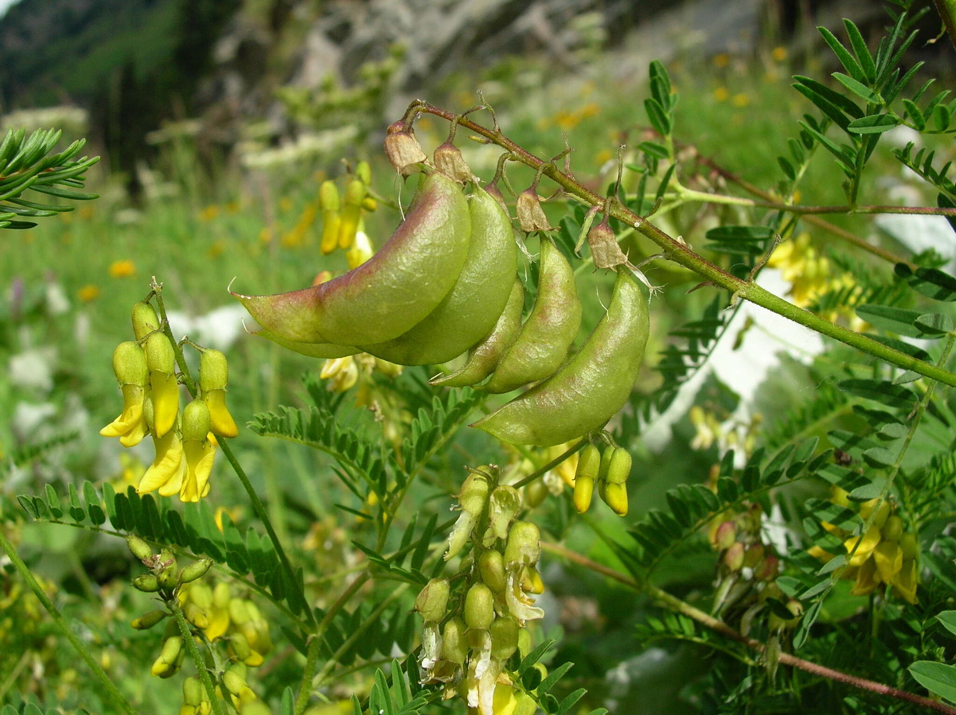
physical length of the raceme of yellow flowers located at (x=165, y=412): 2.5cm
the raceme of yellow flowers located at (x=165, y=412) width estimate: 1.6cm
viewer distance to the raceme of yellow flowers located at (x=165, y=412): 13.6cm
